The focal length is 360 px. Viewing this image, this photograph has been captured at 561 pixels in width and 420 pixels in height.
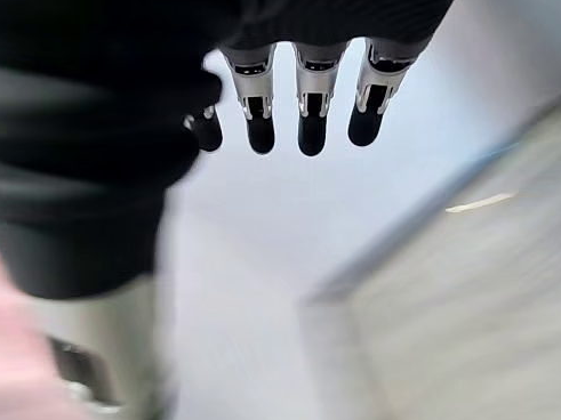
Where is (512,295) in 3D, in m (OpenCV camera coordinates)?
(0.574, 0.211, 0.881)

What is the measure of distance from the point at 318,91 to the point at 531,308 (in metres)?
0.92

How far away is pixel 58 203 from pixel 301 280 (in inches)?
47.19

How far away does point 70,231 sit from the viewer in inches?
3.23

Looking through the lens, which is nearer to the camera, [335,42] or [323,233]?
[335,42]

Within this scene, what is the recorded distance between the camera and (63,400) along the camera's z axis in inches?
19.99

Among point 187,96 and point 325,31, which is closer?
point 187,96

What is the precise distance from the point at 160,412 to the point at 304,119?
163 mm

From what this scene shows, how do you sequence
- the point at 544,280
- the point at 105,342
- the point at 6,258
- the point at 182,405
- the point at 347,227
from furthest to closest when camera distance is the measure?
the point at 347,227 → the point at 544,280 → the point at 182,405 → the point at 105,342 → the point at 6,258

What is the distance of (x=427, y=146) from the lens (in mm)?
1172

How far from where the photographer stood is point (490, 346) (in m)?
0.85

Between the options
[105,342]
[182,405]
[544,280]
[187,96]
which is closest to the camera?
[187,96]

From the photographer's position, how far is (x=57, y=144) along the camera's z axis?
0.07 metres

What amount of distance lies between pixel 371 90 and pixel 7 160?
12.7cm

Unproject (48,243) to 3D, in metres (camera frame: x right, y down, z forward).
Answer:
(-0.054, 0.008, 0.084)

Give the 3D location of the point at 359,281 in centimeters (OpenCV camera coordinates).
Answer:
(28.6, 26.0, 129.2)

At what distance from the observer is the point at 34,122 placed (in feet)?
0.21

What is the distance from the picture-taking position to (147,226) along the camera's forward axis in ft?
0.30

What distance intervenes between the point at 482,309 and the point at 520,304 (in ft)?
0.30

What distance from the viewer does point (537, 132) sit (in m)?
1.14

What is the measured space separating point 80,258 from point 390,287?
124.2 centimetres

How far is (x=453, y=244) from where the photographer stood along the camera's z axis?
3.714 ft

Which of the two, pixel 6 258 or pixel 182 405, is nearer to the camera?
pixel 6 258
